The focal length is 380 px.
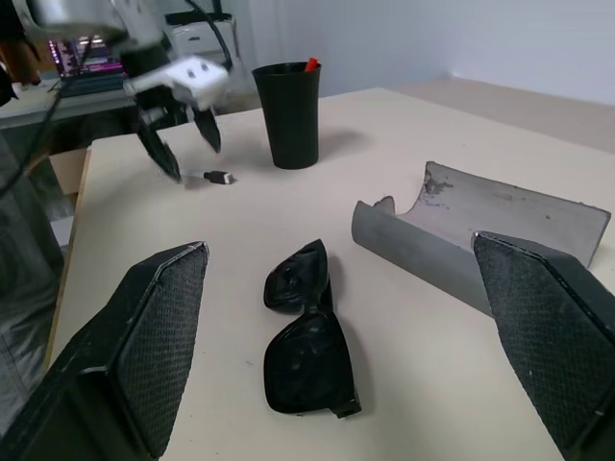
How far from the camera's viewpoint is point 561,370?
0.067 meters

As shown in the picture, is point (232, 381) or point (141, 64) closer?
point (232, 381)

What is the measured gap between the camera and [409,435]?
18.0 cm

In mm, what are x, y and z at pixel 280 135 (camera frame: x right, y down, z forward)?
(-29, -109, 444)

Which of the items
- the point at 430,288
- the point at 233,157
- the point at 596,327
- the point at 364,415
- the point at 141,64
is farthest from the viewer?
the point at 233,157

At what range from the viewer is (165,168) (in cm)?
43.4

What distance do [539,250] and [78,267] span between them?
0.360 m

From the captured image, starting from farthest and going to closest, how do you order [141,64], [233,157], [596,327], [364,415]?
[233,157], [141,64], [364,415], [596,327]

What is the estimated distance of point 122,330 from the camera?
2.37 inches

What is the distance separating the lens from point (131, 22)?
36.8cm

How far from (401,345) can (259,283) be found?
11.4 centimetres

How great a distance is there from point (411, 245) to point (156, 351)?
232 millimetres

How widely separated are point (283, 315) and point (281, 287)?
19 millimetres

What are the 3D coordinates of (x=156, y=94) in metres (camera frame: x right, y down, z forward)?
(-0.162, -0.146, 0.410)

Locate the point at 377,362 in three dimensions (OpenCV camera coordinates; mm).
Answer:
(41, 77, 218)

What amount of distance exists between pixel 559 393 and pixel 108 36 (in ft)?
1.433

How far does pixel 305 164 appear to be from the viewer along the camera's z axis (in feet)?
1.535

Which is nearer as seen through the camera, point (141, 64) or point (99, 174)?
point (141, 64)

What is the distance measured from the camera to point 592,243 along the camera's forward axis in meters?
0.268

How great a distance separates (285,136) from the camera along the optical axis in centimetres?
44.4

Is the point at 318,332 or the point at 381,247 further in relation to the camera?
the point at 381,247

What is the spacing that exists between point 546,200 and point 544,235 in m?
0.028

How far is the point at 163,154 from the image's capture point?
1.406 ft
